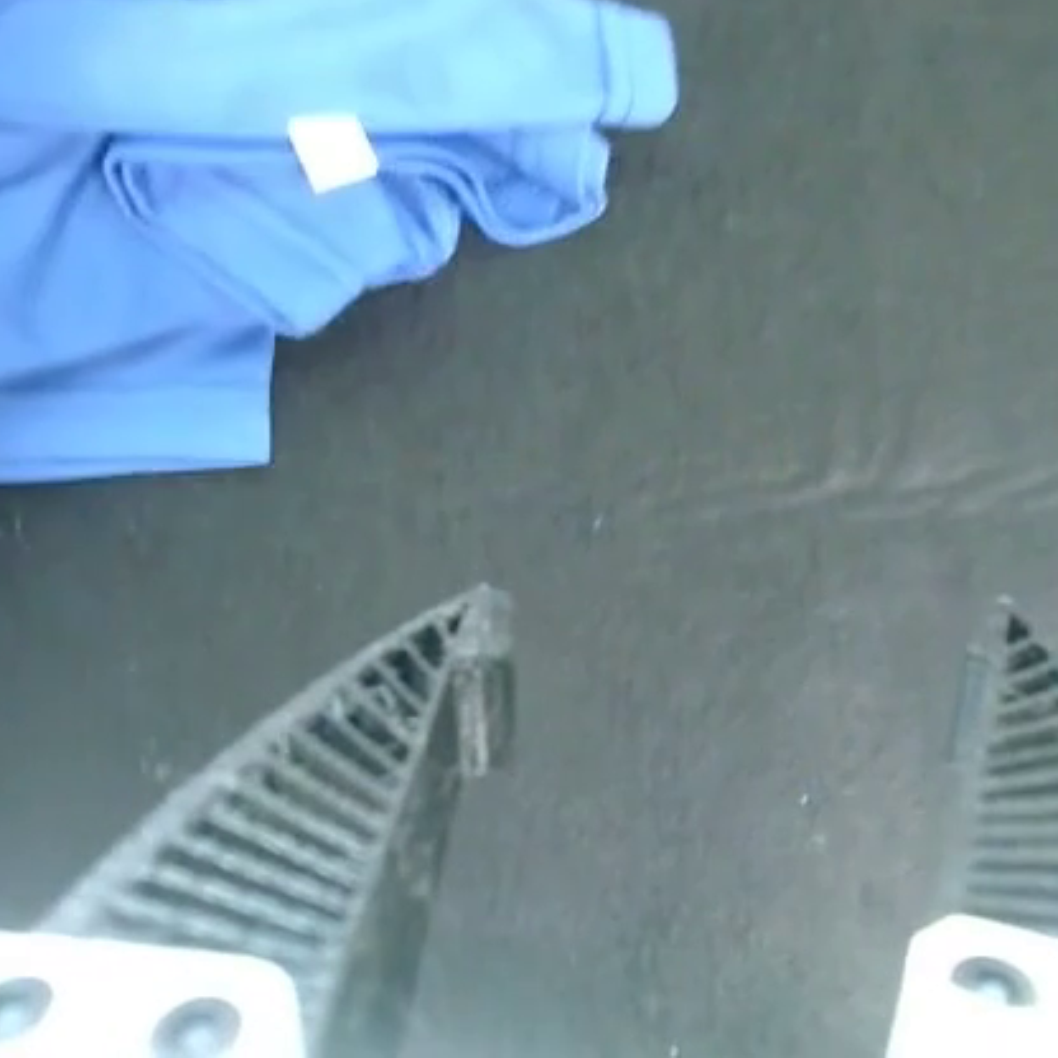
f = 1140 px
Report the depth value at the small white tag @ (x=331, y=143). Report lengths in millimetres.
232
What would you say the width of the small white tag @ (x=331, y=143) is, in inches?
0.5
